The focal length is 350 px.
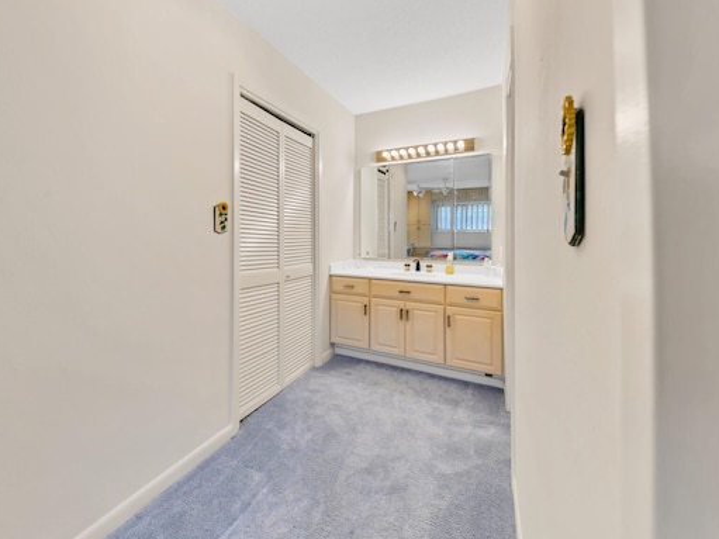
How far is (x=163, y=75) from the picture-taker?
1459 mm

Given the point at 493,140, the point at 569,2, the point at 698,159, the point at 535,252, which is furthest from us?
the point at 493,140

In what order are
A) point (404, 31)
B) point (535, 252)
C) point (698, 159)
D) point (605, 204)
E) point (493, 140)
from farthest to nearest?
point (493, 140), point (404, 31), point (535, 252), point (605, 204), point (698, 159)

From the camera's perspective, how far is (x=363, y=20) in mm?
2026

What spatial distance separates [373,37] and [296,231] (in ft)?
4.57

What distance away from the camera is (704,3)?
25cm

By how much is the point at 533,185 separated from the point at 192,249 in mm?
1460

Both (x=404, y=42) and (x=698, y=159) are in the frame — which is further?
(x=404, y=42)

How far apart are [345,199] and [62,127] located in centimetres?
245

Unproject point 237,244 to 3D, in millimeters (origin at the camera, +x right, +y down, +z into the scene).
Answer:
(-706, -146, 1919)

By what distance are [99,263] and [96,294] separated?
0.38 feet

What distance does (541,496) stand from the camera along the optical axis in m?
0.89

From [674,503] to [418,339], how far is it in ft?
8.80

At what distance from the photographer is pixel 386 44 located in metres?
2.28

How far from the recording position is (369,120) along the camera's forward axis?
11.4ft

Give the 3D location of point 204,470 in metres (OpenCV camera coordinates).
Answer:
(-0.76, 0.98, 1.65)

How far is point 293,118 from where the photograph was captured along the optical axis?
2.49 m

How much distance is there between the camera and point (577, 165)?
0.49 metres

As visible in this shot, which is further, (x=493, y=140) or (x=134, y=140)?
(x=493, y=140)

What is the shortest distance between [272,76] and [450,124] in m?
1.66

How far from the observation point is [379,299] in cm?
303

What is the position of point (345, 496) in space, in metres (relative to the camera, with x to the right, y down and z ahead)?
(-0.07, 1.00, 1.55)

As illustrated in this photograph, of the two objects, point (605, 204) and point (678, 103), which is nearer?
point (678, 103)
